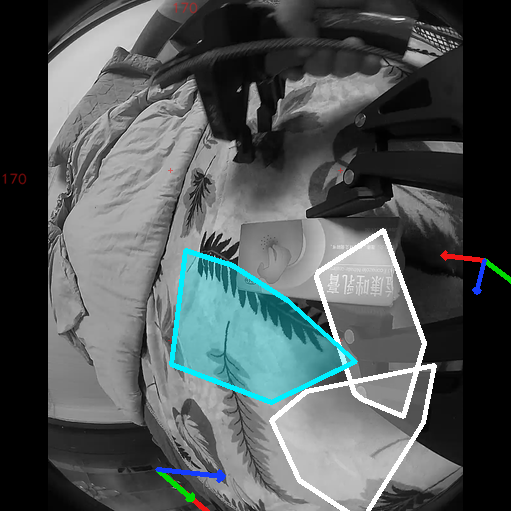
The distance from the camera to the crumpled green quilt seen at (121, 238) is 36.3 centimetres.
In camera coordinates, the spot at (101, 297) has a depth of 33.9 centimetres.
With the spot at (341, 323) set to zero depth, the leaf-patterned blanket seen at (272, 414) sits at 5.3 centimetres.
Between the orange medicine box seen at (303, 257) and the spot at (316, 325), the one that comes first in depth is the orange medicine box seen at (303, 257).
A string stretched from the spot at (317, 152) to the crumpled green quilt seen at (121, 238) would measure 42.4 centimetres.
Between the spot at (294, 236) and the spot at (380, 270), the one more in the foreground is the spot at (380, 270).
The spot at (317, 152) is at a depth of 16.6 centimetres.
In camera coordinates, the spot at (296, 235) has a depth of 10.9 centimetres.
